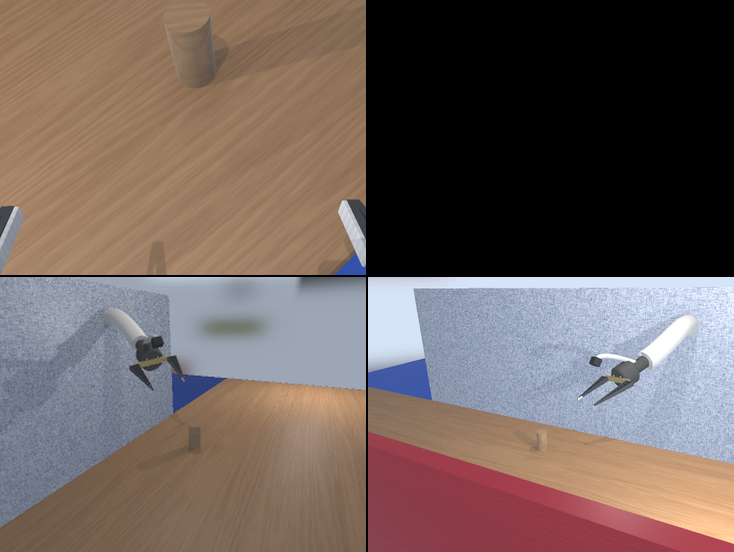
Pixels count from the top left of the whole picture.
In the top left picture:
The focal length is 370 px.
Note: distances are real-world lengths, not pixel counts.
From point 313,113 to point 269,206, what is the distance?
71mm

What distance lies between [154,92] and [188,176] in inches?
2.83

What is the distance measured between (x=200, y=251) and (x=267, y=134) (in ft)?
0.285

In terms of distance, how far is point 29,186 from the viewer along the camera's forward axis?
0.825ft

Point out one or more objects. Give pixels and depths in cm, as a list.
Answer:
- cylinder (191,41): 22.8 cm

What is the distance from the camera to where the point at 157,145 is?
0.252 meters

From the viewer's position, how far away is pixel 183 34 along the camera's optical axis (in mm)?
223

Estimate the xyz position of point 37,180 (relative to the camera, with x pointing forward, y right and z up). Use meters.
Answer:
(0.253, -0.099, -0.029)

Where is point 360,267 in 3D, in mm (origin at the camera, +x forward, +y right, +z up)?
(973, 471, -345)

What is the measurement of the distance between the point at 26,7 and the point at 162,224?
24.2 cm

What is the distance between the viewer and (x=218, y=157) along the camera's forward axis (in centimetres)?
24.2

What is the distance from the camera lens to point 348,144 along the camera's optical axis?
23.3 centimetres

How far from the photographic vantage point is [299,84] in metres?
0.259

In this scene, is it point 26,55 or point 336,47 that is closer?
point 336,47

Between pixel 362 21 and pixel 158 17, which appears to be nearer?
pixel 362 21

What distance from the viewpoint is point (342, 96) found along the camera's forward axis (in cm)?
25.0

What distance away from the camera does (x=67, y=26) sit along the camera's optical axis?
319mm
